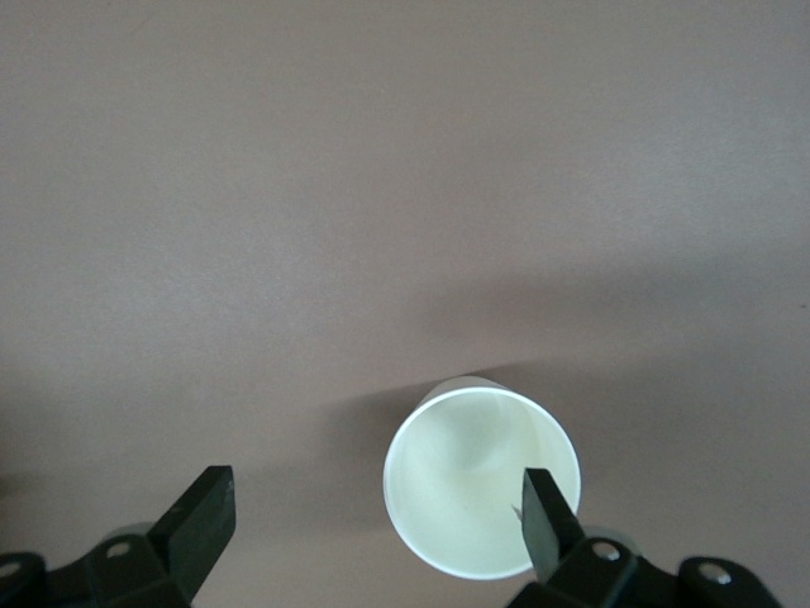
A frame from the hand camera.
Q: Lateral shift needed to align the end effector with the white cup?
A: 0.038 m right
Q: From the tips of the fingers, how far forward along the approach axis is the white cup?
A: about 0.106 m
